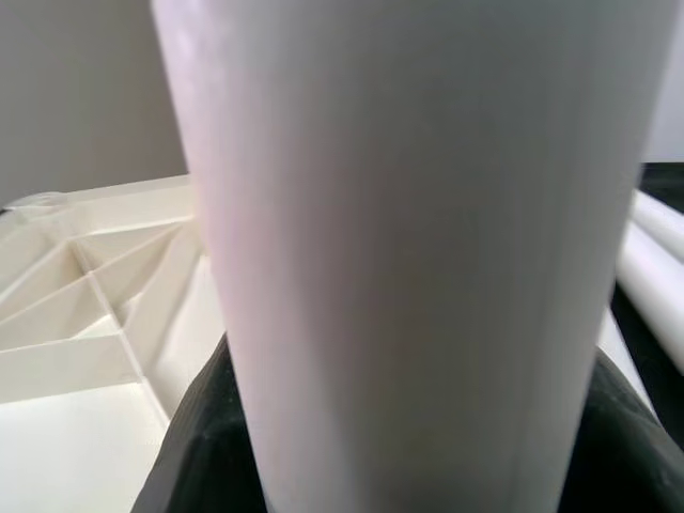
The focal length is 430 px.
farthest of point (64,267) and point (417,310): Point (64,267)
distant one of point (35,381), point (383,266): Point (35,381)
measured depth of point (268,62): 41 mm
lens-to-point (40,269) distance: 329 mm
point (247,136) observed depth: 45 mm
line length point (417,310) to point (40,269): 369 mm
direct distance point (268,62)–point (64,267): 364 mm
